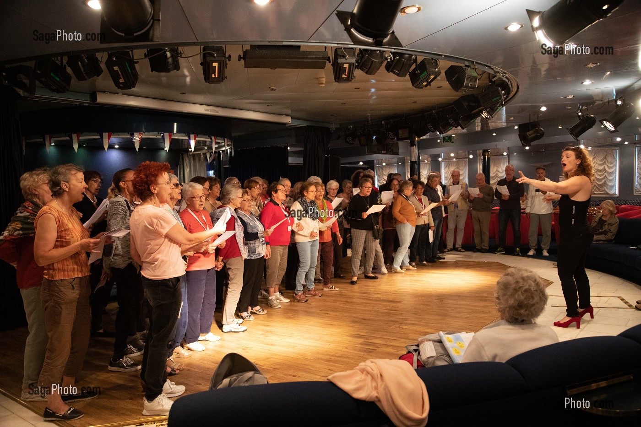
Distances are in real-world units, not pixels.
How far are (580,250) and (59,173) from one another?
436cm

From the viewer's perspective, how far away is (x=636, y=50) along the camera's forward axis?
5398 mm

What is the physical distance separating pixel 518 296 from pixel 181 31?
3882 mm

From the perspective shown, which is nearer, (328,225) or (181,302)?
(181,302)

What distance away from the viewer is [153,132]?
8898 mm

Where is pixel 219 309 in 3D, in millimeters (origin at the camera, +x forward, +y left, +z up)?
(5605, 1233, -1175)

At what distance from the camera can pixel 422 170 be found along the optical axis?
64.3 ft

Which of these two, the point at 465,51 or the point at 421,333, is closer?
the point at 421,333

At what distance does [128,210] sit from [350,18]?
2.30 meters

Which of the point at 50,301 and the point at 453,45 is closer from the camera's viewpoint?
the point at 50,301

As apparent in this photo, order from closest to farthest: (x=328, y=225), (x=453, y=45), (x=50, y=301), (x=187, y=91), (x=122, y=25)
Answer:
1. (x=50, y=301)
2. (x=122, y=25)
3. (x=453, y=45)
4. (x=328, y=225)
5. (x=187, y=91)

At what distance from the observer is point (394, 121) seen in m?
10.7

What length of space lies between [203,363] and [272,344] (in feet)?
2.29

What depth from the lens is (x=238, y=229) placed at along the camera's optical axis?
4.63 metres

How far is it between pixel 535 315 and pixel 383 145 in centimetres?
976

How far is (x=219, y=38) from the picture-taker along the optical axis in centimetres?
462

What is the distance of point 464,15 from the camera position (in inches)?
168

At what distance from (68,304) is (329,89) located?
19.3 feet

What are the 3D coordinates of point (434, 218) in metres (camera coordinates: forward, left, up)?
(8.72, -2.16, -0.09)

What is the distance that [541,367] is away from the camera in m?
1.58

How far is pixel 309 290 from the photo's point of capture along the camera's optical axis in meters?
6.26

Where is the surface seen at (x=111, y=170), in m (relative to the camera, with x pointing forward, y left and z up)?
(11.18, 5.08, 1.06)

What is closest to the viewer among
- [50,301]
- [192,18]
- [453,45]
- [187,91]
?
[50,301]
